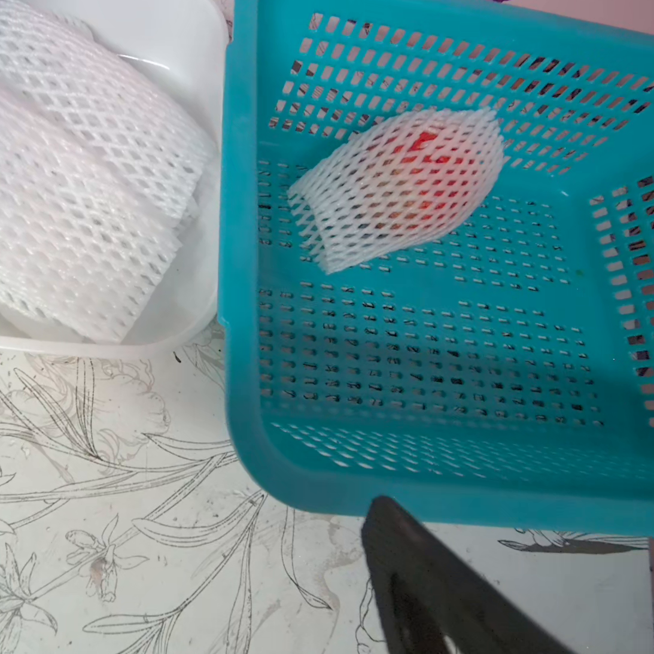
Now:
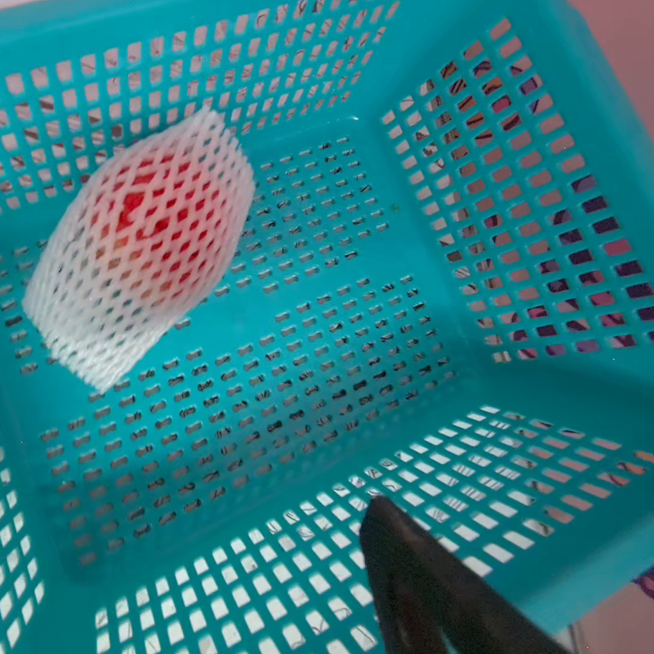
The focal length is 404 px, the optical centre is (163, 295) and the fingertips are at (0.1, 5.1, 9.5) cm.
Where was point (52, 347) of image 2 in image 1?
[316, 217]
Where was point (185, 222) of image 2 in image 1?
[458, 167]
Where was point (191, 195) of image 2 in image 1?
[468, 152]
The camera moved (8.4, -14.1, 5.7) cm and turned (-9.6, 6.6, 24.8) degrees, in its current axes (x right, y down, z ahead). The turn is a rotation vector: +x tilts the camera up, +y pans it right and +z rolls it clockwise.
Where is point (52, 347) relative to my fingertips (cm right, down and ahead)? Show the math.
In image 1: (316, 217)
Lens distortion: small
Corrected for the turn = (316, 217) rotated by (9.6, -6.6, -24.8) degrees = (211, 99)
Parallax in y = 99 - 347 = -248 px
Pixels from centre = 99 - 295 = -196 px
Depth = (focal length * move down - pixels from centre * move ahead) / parallax = (404 * (-14.1) - (-196) * 5.7) / (-248) = (-5696.4 - (-1117.2)) / (-248) = -4579.2 / (-248) = 18.5 cm
Right of the camera ~ -5.1 cm
Down from the camera ~ 2.2 cm
Offset = (right, down, depth) - fingertips = (-5.1, 2.2, 18.5) - (0.1, 5.1, 9.5) = (-5.2, -2.9, 9.0) cm
Between the fingers? no
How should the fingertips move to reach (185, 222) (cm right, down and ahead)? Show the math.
In image 1: (458, 167)
Lens distortion: small
Corrected for the turn = (458, 167) rotated by (9.6, -6.6, -24.8) degrees = (322, -8)
Parallax in y = -8 - 222 = -230 px
Pixels from centre = -8 - 295 = -303 px
Depth = (focal length * move down - pixels from centre * move ahead) / parallax = (404 * (-14.1) - (-303) * 5.7) / (-230) = (-5696.4 - (-1727.1)) / (-230) = -3969.3 / (-230) = 17.3 cm
Right of the camera ~ 0.9 cm
Down from the camera ~ -2.9 cm
Offset = (right, down, depth) - fingertips = (0.9, -2.9, 17.3) - (0.1, 5.1, 9.5) = (0.8, -8.0, 7.8) cm
Between the fingers? no
